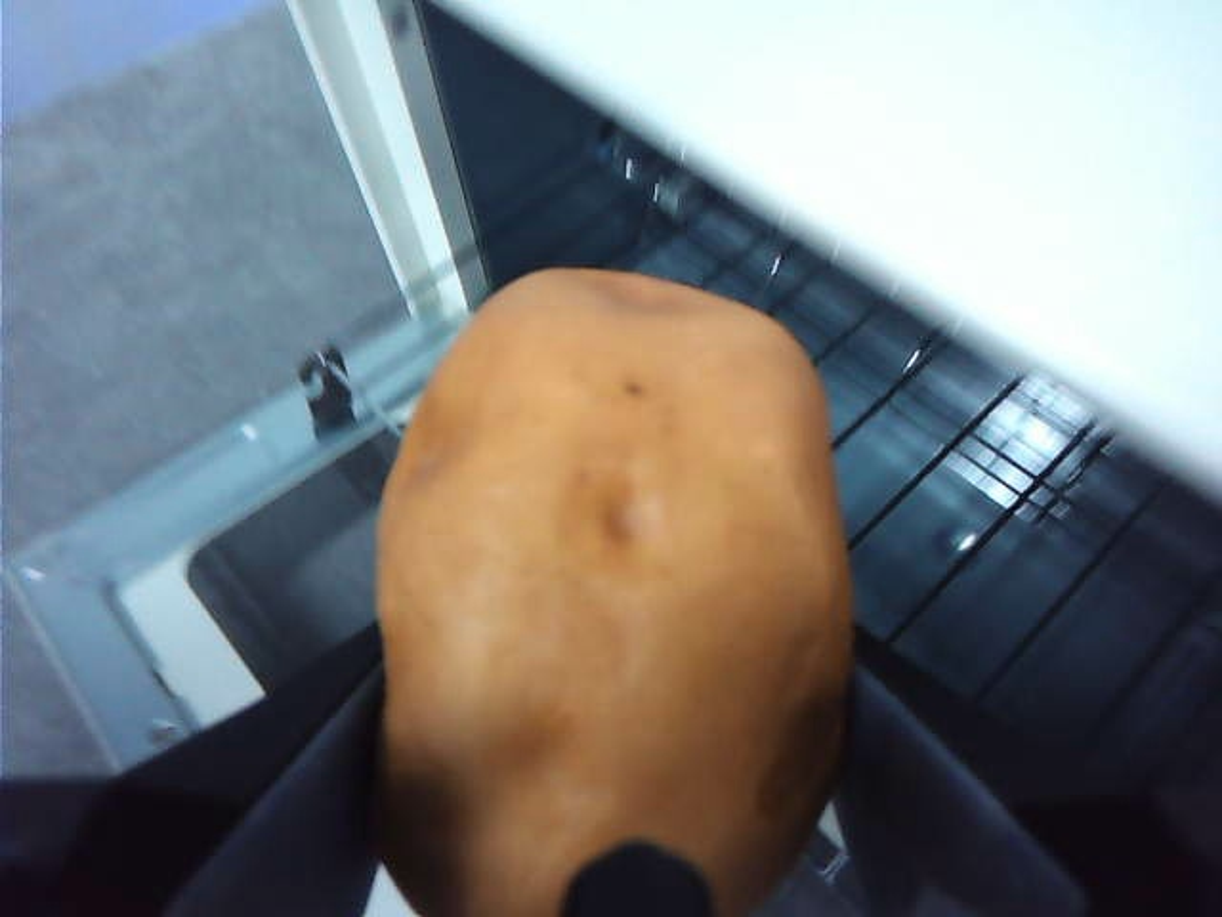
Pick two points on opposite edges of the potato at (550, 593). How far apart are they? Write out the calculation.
True span ≈ 5.3 cm
Edge pixels: (377, 593), (850, 593)
Apparent span = 850 − 377 = 473 px
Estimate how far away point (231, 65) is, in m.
0.47
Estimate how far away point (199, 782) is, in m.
0.08
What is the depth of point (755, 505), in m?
0.09
